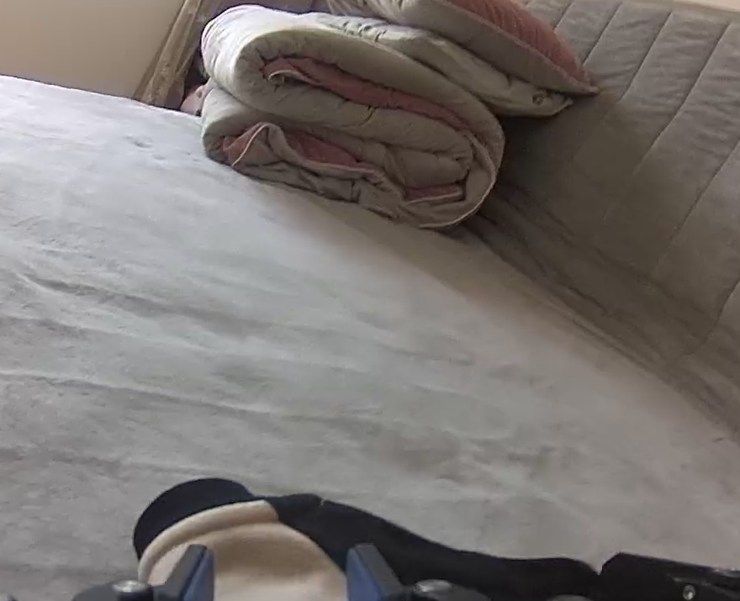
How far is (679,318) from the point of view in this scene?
845 mm

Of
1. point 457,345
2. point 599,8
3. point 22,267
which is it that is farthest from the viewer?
point 599,8

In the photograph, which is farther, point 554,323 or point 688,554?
point 554,323

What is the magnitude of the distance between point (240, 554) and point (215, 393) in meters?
0.18

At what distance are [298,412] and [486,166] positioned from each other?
33.39 inches

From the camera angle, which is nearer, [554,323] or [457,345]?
[457,345]

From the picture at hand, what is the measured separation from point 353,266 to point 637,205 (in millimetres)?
568

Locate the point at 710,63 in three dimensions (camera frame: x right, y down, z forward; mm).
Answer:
(617, -446, 957)

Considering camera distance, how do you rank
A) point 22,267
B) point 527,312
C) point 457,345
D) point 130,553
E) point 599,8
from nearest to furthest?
point 130,553
point 22,267
point 457,345
point 527,312
point 599,8

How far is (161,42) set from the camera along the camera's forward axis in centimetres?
220.0

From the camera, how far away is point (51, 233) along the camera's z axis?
0.45 metres

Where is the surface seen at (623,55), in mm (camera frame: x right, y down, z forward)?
(515, -505, 1125)

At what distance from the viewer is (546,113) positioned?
1173 mm

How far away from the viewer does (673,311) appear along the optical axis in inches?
33.72

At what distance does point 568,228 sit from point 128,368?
905 millimetres

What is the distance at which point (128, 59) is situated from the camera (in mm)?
2164

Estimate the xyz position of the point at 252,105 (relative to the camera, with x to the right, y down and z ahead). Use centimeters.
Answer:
(-17.4, -31.1, 94.8)

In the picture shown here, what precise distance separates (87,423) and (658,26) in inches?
48.88

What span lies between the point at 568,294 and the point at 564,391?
0.41m

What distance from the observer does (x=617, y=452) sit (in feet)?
1.69

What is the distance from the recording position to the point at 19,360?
11.05 inches

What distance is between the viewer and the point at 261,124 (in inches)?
37.66

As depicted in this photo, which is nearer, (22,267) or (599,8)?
(22,267)
